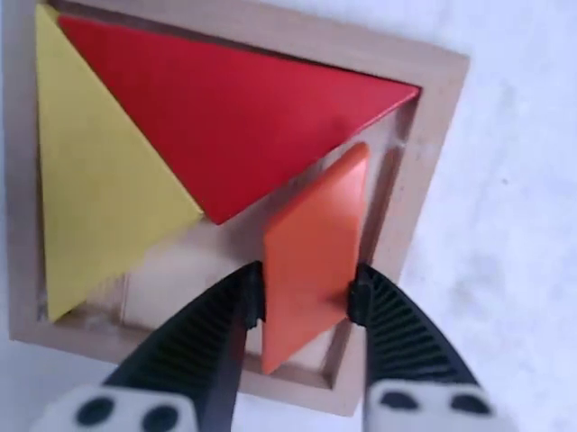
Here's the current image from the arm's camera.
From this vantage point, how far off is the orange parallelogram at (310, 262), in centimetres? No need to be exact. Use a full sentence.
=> The orange parallelogram at (310, 262) has a depth from the camera of 12 centimetres.
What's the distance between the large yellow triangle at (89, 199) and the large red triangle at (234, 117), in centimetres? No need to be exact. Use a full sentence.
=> Between the large yellow triangle at (89, 199) and the large red triangle at (234, 117), the distance is 6 centimetres.
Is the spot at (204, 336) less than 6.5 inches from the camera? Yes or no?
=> Yes
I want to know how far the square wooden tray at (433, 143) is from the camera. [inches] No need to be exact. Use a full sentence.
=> The square wooden tray at (433, 143) has a depth from the camera of 5 inches.
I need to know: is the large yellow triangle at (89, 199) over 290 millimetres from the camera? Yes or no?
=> No
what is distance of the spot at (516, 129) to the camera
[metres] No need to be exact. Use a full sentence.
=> The spot at (516, 129) has a depth from the camera of 0.13 metres.
